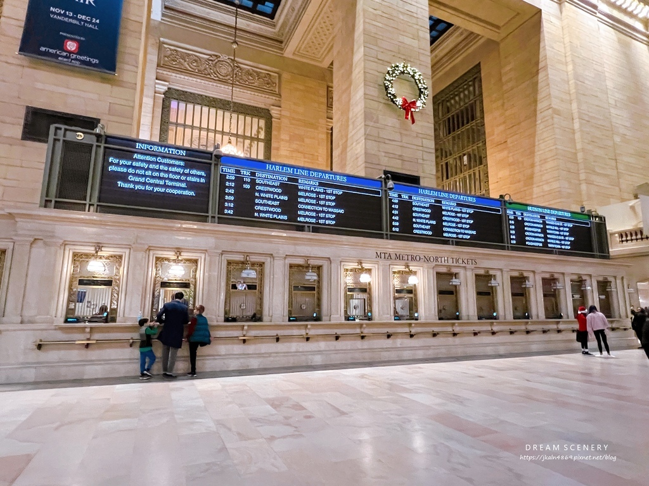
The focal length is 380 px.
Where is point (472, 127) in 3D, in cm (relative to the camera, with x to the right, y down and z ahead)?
(885, -692, 2256)

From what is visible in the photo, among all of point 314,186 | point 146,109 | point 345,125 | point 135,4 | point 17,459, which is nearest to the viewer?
point 17,459

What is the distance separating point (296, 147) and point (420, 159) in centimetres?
809

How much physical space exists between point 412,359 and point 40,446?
8.15 m

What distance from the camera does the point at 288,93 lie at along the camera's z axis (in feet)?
67.4

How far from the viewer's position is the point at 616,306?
14023mm

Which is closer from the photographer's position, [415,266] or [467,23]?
[415,266]

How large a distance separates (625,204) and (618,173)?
3.31 m

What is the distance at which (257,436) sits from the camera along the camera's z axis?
13.1ft

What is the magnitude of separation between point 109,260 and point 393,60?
1205cm

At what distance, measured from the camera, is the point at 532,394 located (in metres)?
5.82

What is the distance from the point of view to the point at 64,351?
7137 mm

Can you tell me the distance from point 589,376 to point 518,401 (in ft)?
10.2

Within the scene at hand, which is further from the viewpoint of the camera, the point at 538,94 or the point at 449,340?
the point at 538,94

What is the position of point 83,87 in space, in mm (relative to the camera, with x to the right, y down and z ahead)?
(-6802, -4400, 10664)

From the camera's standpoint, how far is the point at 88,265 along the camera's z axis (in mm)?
7672

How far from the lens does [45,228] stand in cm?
729

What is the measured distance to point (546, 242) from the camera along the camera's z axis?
1308 centimetres

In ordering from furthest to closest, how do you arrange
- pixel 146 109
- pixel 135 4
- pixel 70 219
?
pixel 146 109
pixel 135 4
pixel 70 219

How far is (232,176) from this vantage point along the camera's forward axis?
891 centimetres

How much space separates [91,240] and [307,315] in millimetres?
5031

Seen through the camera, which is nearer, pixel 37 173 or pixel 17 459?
pixel 17 459

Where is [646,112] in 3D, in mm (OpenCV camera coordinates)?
(17855, -7216, 20891)
